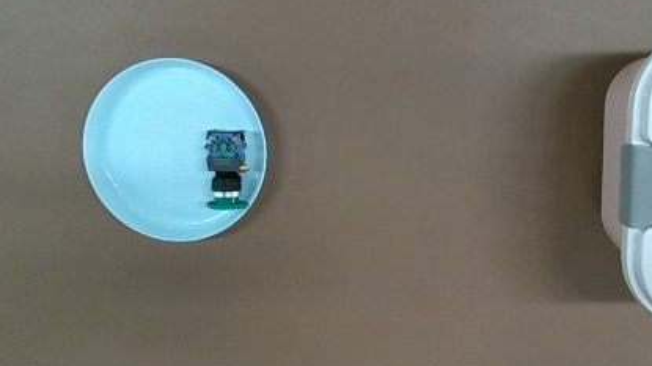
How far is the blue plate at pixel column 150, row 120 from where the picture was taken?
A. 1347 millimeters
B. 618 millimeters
B
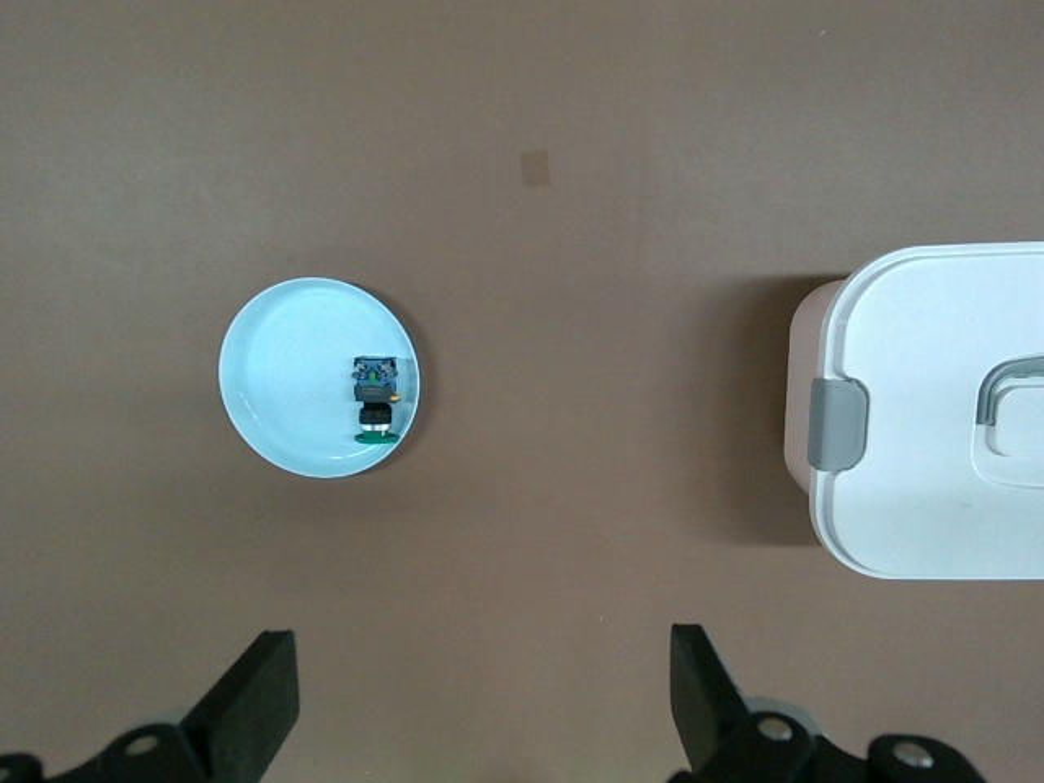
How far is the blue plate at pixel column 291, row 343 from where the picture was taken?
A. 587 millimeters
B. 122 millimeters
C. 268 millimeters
A
